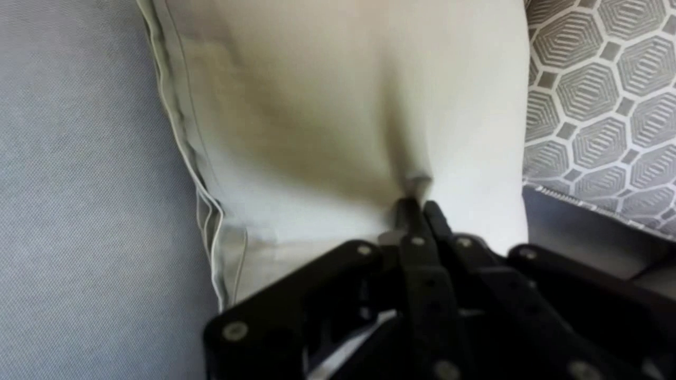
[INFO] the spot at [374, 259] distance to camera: 0.118 metres.
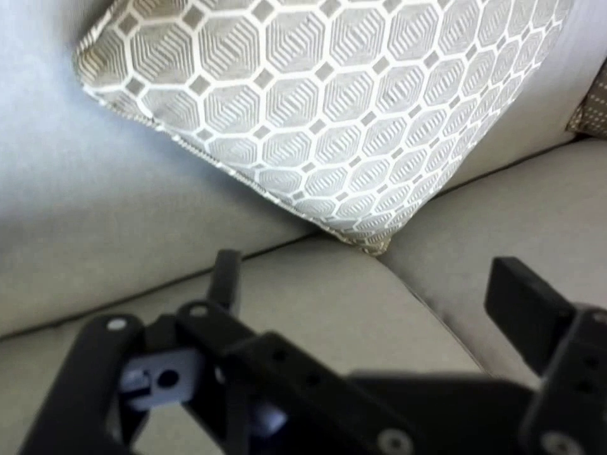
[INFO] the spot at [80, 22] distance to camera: 0.331 metres.
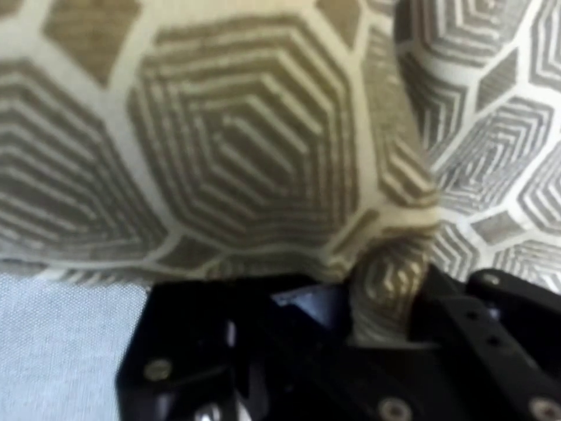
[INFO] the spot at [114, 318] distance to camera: 0.227 metres.
